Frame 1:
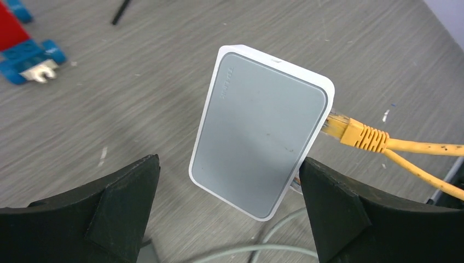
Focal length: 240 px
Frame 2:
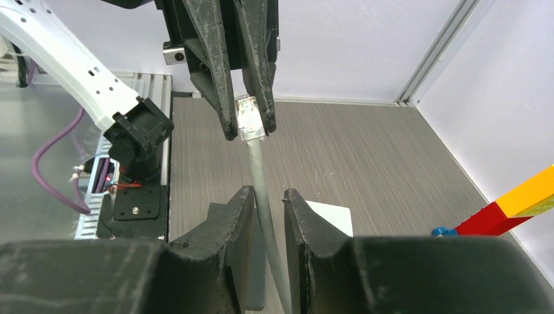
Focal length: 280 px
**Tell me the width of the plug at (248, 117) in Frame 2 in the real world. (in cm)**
1.1

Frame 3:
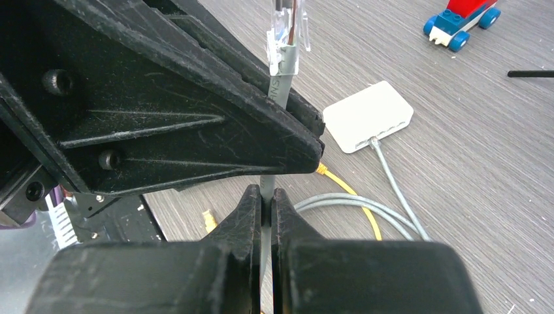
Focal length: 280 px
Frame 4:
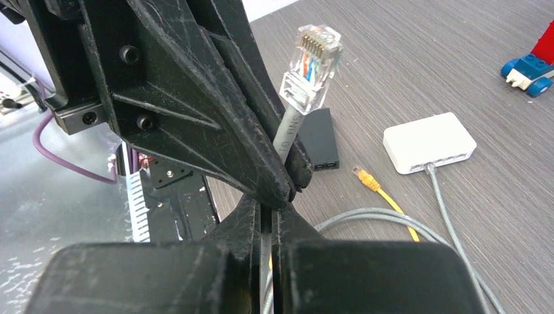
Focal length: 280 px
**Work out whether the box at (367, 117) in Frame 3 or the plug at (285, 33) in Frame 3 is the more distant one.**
box

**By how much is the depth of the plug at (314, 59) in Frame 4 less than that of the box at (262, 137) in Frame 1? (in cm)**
6.0

